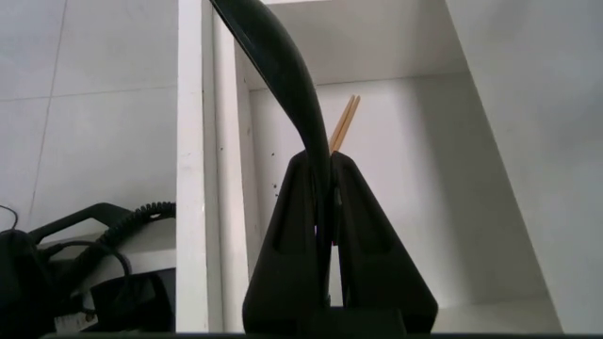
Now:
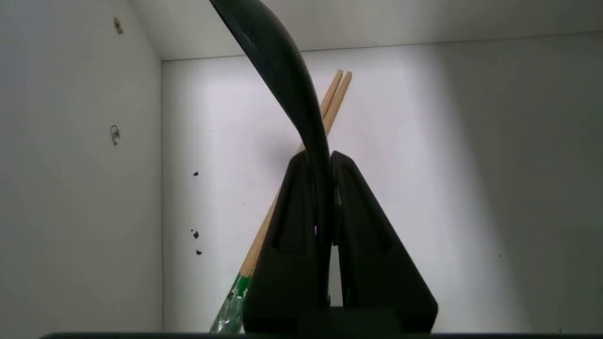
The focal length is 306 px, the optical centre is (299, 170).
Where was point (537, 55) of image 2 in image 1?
[479, 83]
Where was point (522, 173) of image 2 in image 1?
[464, 156]
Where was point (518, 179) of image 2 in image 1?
[461, 159]
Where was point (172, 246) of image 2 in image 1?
[264, 196]
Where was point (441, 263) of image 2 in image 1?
[412, 205]
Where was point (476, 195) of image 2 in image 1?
[435, 168]
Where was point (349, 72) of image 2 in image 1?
[358, 96]
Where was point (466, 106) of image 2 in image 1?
[432, 117]
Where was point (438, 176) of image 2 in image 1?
[412, 158]
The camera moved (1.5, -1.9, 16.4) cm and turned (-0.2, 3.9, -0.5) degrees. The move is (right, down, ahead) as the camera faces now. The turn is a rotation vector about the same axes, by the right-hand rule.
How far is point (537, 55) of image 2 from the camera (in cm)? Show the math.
In image 1: (479, 83)
Lens distortion: small
With the camera's turn undone = (479, 83) rotated by (0.2, -3.9, 0.5) degrees = (453, 86)
Parallax in x = 453 − 537 = -84 px
Pixels from centre = 453 − 299 = 154 px
Depth = (focal length × move right − pixels from centre × move ahead) / parallax = (306 × 1.5 − 154 × 16.4) / (-84) = (459 − 2525.6) / (-84) = -2066.6 / (-84) = 24.6 cm
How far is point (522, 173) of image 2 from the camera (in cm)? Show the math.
In image 1: (464, 156)
Lens distortion: small
With the camera's turn undone = (464, 156) rotated by (0.2, -3.9, 0.5) degrees = (438, 157)
Parallax in x = 438 − 522 = -84 px
Pixels from centre = 438 − 299 = 139 px
Depth = (focal length × move right − pixels from centre × move ahead) / parallax = (306 × 1.5 − 139 × 16.4) / (-84) = (459 − 2279.6) / (-84) = -1820.6 / (-84) = 21.7 cm
